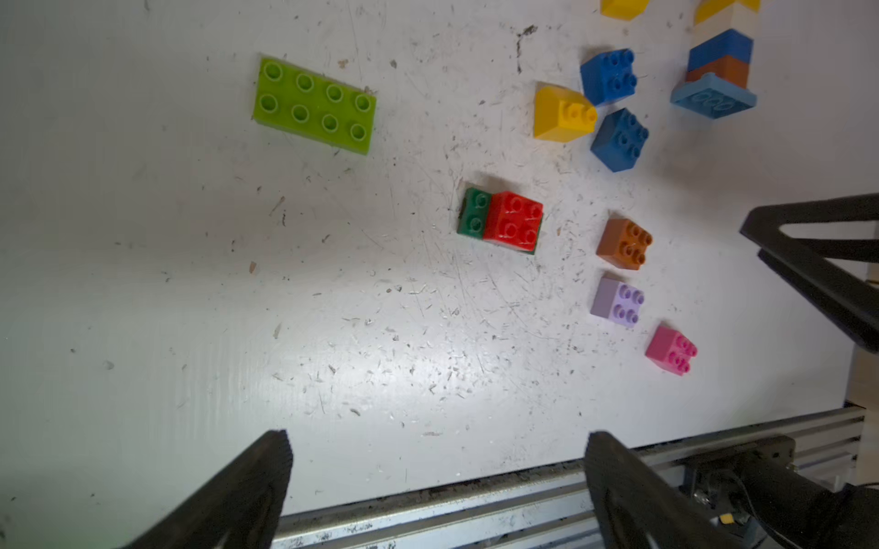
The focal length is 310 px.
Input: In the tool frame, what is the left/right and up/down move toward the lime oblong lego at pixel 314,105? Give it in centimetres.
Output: It's 7.0 centimetres to the left and 9.0 centimetres up in the gripper's frame.
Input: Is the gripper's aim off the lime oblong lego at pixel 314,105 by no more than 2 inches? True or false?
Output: False
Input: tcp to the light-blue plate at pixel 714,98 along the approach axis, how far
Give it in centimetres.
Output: The light-blue plate at pixel 714,98: 24.0 centimetres.
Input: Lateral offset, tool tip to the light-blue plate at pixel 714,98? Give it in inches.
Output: My estimate is 9.5 inches to the right.
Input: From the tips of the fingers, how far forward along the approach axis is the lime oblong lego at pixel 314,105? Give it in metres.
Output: 0.135 metres from the fingertips.
